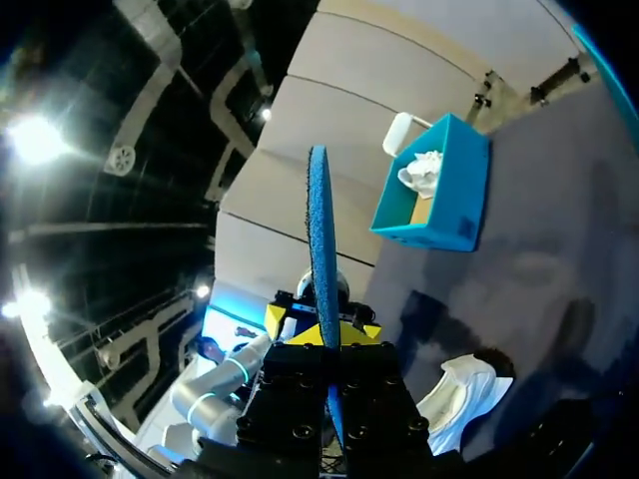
(1) Could you estimate how far the surface at x=276, y=128 is from the camera?
Solution: 170.9 cm
(2) Could you estimate how far the insole near x=320, y=248 is from the camera?
Solution: 7.9 cm
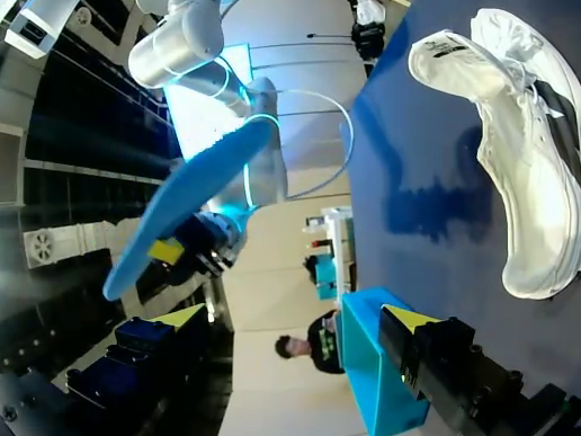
(3) Could you estimate how far the insole near x=190, y=207 is from the camera?
Solution: 21.7 cm
(4) Could you estimate how far the surface at x=119, y=153 is from the camera?
Solution: 356.9 cm
